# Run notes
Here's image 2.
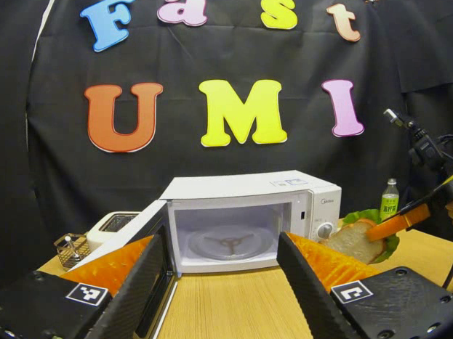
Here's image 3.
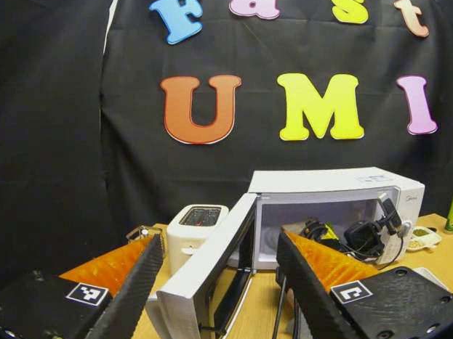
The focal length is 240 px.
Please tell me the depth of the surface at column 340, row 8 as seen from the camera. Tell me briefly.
I'd estimate 72.1 cm.

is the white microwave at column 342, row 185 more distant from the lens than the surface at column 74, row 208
No

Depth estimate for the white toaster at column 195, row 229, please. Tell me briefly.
The camera is 46.0 cm from the white toaster at column 195, row 229.

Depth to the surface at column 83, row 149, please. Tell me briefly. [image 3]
Depth: 79.1 cm.

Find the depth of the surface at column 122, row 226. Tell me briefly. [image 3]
The surface at column 122, row 226 sits about 97.2 cm away.

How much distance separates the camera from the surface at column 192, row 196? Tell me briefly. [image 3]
90.6 cm, roughly.

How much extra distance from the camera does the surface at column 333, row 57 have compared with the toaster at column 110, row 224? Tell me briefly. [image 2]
Depth difference is 40.7 cm.

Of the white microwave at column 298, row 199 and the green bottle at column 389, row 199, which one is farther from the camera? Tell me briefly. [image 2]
The green bottle.

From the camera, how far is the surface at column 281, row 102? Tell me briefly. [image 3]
Depth: 83.2 cm.

